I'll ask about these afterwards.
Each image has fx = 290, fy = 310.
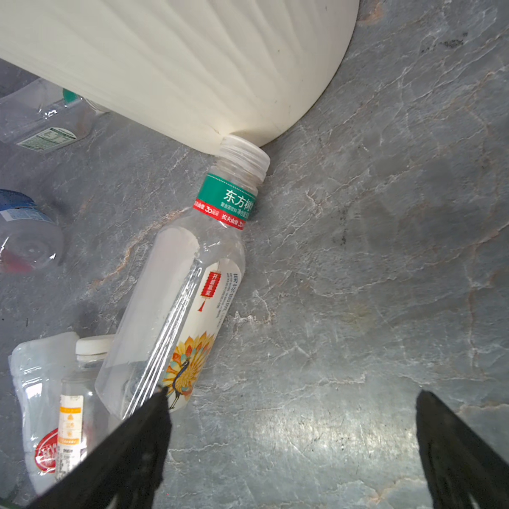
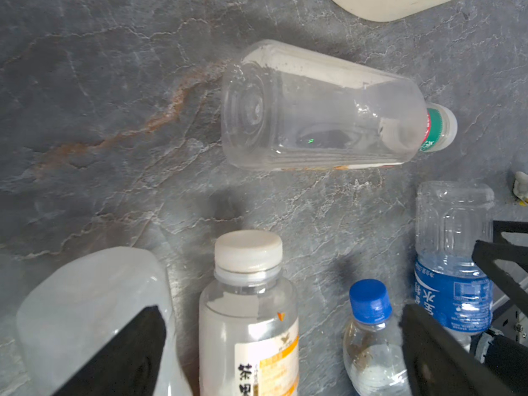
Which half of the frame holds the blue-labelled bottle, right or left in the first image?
Left.

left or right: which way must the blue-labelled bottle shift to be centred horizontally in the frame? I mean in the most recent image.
Left.

